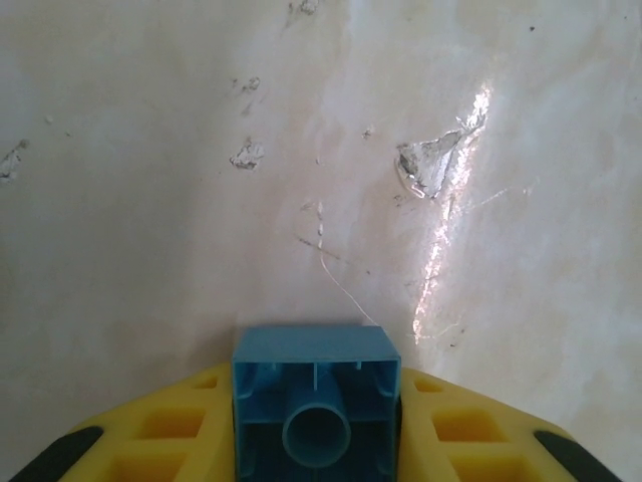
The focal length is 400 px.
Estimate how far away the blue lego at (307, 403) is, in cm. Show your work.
Actual size ≈ 3.1 cm
Edge pixels: (234, 403), (397, 403)
Size in the image = 397 − 234 = 163 px
Distance = focal length × actual size / size in the image = 400 × 3.1 / 163 = 7.6 cm
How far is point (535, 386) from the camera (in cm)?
10.4
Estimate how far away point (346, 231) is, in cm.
9.6
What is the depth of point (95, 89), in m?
0.088
